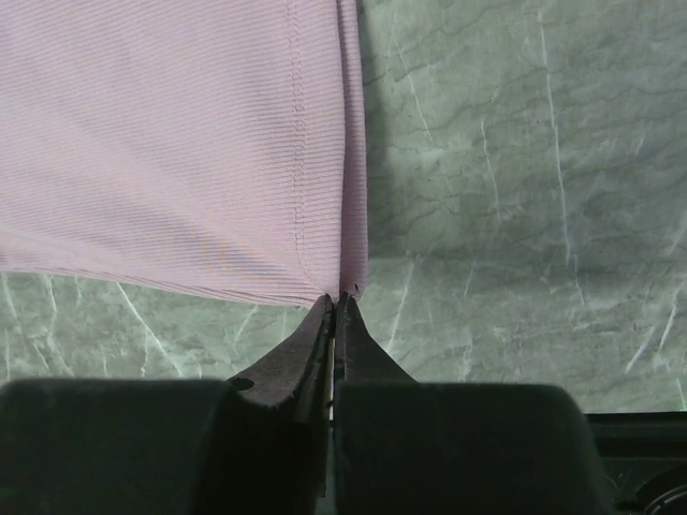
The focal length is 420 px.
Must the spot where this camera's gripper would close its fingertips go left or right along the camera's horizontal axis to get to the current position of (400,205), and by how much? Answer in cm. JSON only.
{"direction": "right", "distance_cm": 2.4}

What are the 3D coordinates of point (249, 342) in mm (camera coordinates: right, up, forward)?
(-51, -44, 211)

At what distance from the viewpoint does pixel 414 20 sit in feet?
0.45

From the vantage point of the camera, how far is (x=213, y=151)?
0.529 ft

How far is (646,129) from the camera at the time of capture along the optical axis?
13.8 centimetres

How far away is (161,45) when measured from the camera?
0.15m

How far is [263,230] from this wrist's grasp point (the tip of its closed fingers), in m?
0.04

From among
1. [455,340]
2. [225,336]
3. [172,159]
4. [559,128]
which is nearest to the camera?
[559,128]

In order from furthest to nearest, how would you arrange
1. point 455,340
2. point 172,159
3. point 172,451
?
point 455,340, point 172,159, point 172,451

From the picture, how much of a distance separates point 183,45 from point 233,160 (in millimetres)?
43

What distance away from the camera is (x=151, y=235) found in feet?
0.60

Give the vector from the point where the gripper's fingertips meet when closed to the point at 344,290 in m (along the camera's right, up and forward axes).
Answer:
(0.002, 0.005, 0.012)

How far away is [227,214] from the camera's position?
6.65 inches

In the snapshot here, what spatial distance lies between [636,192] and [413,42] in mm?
93

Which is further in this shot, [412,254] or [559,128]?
[412,254]

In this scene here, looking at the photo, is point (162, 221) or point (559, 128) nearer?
point (559, 128)

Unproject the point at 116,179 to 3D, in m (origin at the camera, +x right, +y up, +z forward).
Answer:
(-0.099, 0.032, 0.176)

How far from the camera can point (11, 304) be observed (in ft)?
0.77

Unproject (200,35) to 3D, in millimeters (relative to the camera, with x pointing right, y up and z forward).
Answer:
(-53, 77, 146)

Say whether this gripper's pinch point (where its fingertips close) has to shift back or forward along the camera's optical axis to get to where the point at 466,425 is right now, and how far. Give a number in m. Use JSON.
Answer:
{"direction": "back", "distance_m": 0.118}

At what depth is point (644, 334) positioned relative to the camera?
168 millimetres

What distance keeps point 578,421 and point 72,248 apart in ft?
0.73

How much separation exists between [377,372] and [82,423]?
57 mm

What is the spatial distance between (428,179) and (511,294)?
0.193ft

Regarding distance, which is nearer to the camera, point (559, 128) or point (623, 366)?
point (559, 128)

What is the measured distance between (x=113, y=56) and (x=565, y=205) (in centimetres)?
17.6

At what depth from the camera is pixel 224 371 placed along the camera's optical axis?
22.3 cm
